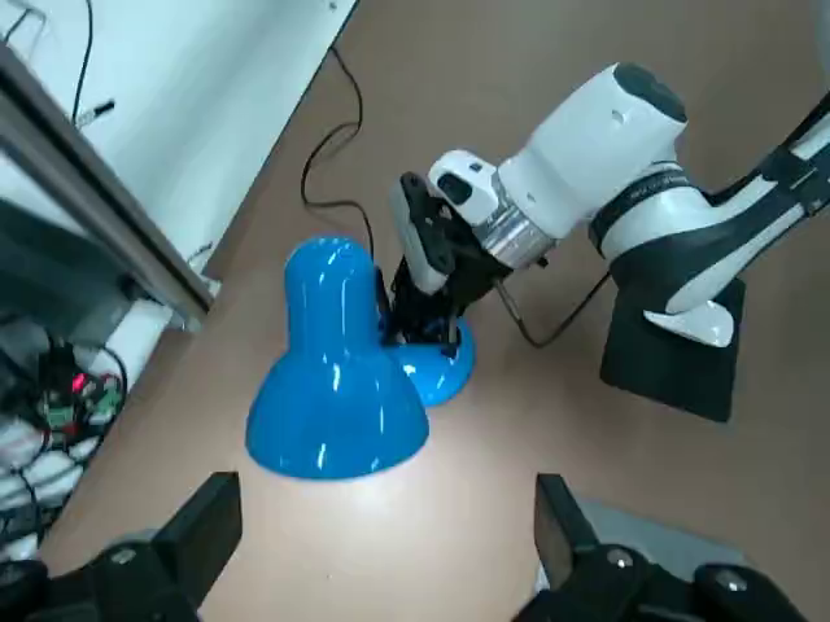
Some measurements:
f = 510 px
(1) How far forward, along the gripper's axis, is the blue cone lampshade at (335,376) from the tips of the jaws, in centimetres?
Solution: about 13.4 centimetres
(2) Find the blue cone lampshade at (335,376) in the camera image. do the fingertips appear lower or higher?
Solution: lower
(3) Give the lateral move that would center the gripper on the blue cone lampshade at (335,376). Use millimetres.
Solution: 41 millimetres to the left
